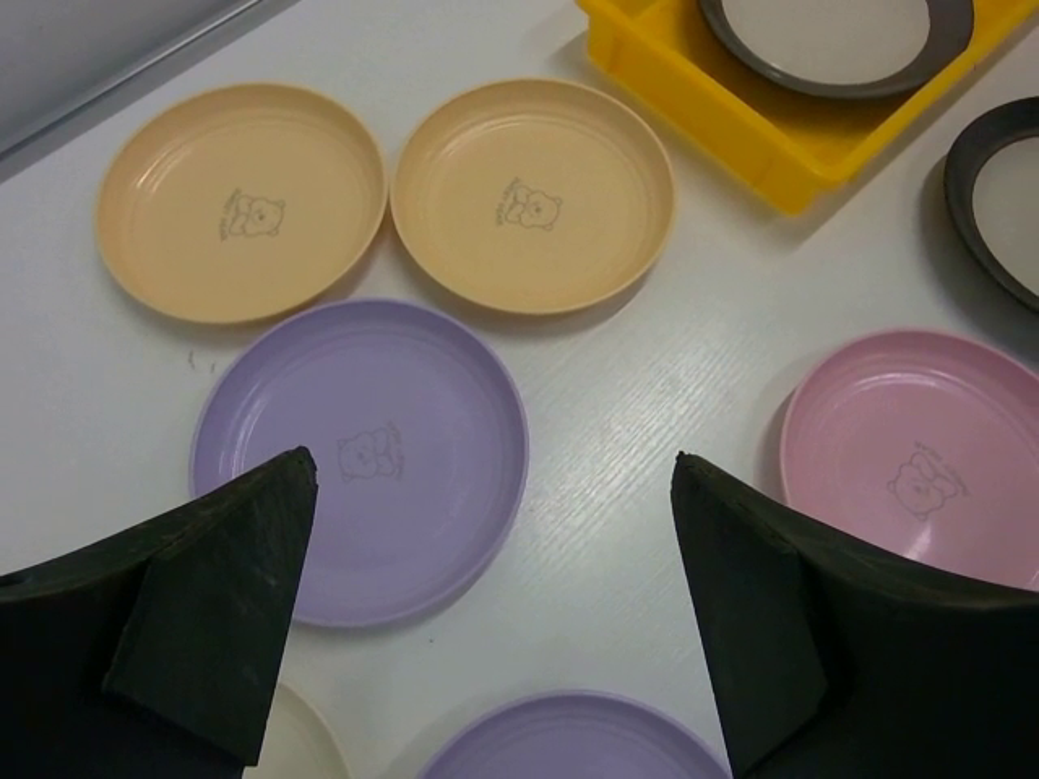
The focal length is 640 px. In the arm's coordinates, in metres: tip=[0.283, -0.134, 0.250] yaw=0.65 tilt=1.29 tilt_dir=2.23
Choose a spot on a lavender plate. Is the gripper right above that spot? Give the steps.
Lavender plate: pixel (406, 409)
Where the gripper would land: (522, 591)
Offset right in the image ≈ -0.073 m
Offset up in the image ≈ 0.109 m
Image right, in the arm's axes = (cos(yaw), sin(yaw)) = (cos(0.65), sin(0.65)) = (0.796, 0.605)
Image up, in the arm's axes = (-sin(yaw), cos(yaw)) = (-0.605, 0.796)
Move = offset right × image right + offset up × image up = -0.073 × (0.796, 0.605) + 0.109 × (-0.605, 0.796) = (-0.124, 0.043) m
Target = tip + move = (0.283, -0.134) + (-0.124, 0.043) = (0.159, -0.091) m
Distance to move = √((-0.124)² + 0.043²) = 0.131 m
Lined up (within 0.02 m)? 0.131 ≥ 0.02, so no
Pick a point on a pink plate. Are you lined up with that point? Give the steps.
Pink plate: pixel (911, 445)
Where the gripper would land: (522, 591)
Offset right in the image ≈ 0.251 m
Offset up in the image ≈ 0.087 m
Image right, in the arm's axes = (cos(yaw), sin(yaw)) = (cos(0.65), sin(0.65)) = (0.796, 0.605)
Image up, in the arm's axes = (-sin(yaw), cos(yaw)) = (-0.605, 0.796)
Move = offset right × image right + offset up × image up = 0.251 × (0.796, 0.605) + 0.087 × (-0.605, 0.796) = (0.147, 0.221) m
Target = tip + move = (0.283, -0.134) + (0.147, 0.221) = (0.430, 0.087) m
Distance to move = √(0.147² + 0.221²) = 0.265 m
Lined up (within 0.02 m)? 0.265 ≥ 0.02, so no
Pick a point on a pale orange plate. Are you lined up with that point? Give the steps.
Pale orange plate: pixel (244, 202)
Where the gripper would land: (522, 591)
Offset right in the image ≈ -0.199 m
Offset up in the image ≈ 0.265 m
Image right, in the arm's axes = (cos(yaw), sin(yaw)) = (cos(0.65), sin(0.65)) = (0.796, 0.605)
Image up, in the arm's axes = (-sin(yaw), cos(yaw)) = (-0.605, 0.796)
Move = offset right × image right + offset up × image up = -0.199 × (0.796, 0.605) + 0.265 × (-0.605, 0.796) = (-0.319, 0.091) m
Target = tip + move = (0.283, -0.134) + (-0.319, 0.091) = (-0.036, -0.043) m
Distance to move = √((-0.319)² + 0.091²) = 0.332 m
Lined up (within 0.02 m)? 0.332 ≥ 0.02, so no
